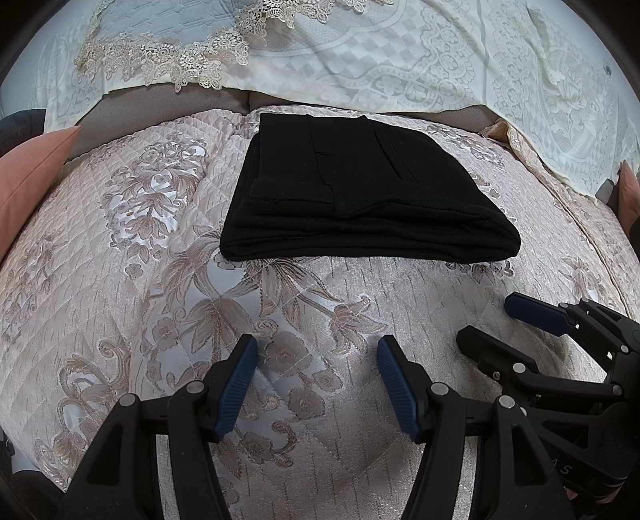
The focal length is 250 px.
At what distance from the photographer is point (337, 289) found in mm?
141

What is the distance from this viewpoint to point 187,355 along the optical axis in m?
0.11

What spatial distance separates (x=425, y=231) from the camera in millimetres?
143

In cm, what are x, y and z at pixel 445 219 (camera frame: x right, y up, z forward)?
(8.1, 3.5, 13.6)

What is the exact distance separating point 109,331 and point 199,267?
3.46 inches

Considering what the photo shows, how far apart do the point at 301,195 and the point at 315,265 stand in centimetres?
4.3

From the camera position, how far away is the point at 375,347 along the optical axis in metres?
0.12

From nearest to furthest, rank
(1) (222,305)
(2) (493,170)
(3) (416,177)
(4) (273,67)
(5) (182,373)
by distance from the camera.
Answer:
(5) (182,373) < (1) (222,305) < (3) (416,177) < (2) (493,170) < (4) (273,67)

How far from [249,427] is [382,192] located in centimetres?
14.7

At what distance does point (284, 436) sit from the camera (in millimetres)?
91

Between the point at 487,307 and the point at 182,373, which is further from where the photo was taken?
the point at 487,307

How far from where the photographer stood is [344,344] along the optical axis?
0.395 feet

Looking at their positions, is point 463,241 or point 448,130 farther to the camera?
point 448,130

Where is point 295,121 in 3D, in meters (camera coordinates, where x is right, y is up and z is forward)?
(-0.021, 0.156, 0.216)

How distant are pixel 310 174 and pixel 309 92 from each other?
0.31m

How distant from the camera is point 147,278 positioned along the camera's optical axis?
0.17 metres

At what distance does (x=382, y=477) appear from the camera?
0.08 metres

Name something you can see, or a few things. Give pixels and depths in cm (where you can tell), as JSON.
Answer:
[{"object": "white lace-patterned cloth", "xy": [420, 60]}, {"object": "black fabric pants", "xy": [360, 192], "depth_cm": 14.3}]
